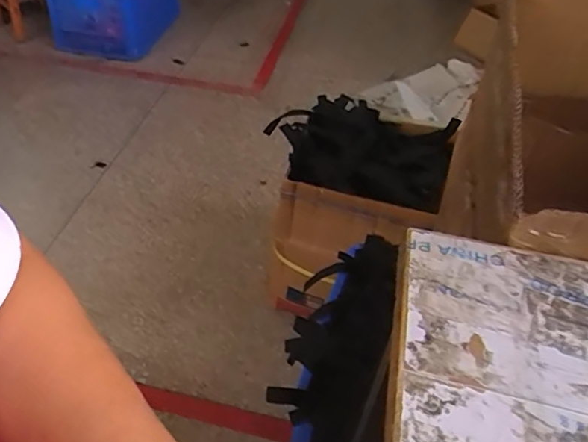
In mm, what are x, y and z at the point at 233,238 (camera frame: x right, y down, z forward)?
(-174, 51, 1540)

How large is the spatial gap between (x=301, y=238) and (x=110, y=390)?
2.968 feet

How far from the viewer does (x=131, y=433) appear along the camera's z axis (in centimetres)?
25.8

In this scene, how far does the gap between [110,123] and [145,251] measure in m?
0.662

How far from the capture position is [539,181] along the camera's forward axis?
958mm

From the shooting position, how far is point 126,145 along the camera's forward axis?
6.014ft

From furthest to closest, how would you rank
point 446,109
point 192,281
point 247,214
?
point 446,109, point 247,214, point 192,281

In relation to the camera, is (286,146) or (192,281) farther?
(286,146)

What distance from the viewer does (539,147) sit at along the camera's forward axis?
2.888 feet

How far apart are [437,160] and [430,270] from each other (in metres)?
0.781

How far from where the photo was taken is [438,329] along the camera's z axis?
0.416 metres

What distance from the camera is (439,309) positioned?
1.416ft

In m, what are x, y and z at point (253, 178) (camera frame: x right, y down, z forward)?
(-0.130, -0.135, 1.706)

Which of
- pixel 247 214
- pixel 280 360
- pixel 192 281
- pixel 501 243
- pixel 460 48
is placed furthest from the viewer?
pixel 460 48

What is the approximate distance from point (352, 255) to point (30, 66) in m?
1.725

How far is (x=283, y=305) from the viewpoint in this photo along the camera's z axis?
4.289 feet

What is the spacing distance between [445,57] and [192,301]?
179.6cm

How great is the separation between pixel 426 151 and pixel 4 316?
105.8 centimetres

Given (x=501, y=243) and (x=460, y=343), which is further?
(x=501, y=243)

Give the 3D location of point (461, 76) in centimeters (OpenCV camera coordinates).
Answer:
(66.0, -57.2, 222.4)

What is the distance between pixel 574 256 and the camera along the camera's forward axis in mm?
487

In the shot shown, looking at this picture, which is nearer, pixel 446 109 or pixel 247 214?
pixel 247 214

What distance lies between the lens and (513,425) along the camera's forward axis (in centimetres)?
36.3
